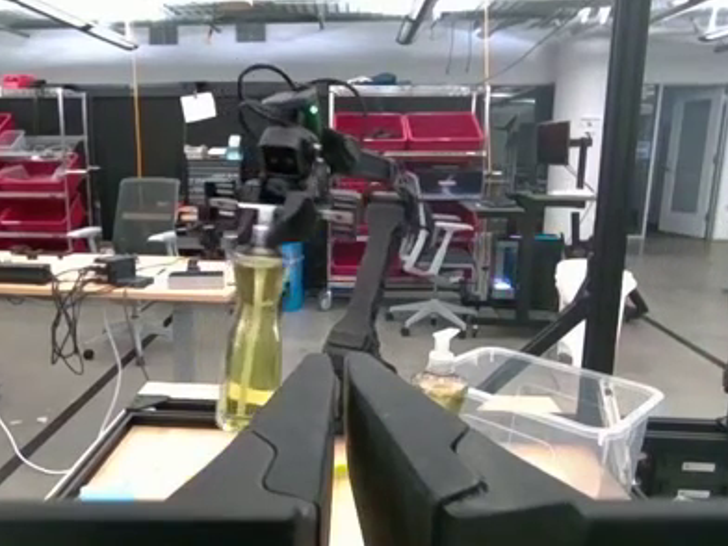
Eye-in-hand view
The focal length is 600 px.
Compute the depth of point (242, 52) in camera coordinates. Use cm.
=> 531.2 centimetres
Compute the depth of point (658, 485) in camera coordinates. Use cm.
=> 96.1 centimetres
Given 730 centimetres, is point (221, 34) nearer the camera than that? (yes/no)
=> yes
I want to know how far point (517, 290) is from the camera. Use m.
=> 4.386 metres
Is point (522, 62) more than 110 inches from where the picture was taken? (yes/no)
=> yes
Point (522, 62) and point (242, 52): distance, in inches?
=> 96.2 inches
